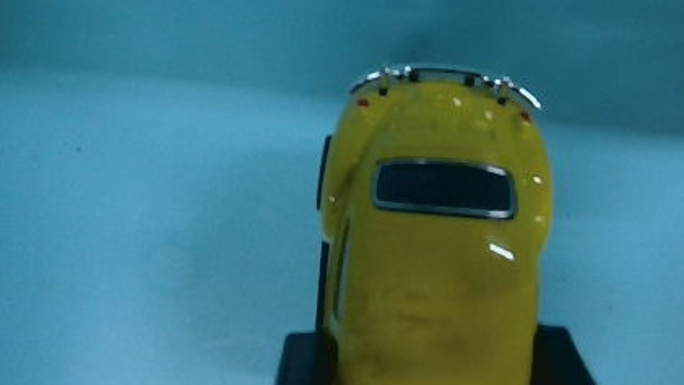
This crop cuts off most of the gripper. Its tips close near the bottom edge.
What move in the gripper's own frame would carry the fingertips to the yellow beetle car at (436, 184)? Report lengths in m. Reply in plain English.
Along the gripper's own axes, the yellow beetle car at (436, 184) is offset from the fingertips by 0.001 m right, 0.044 m up and 0.014 m back.
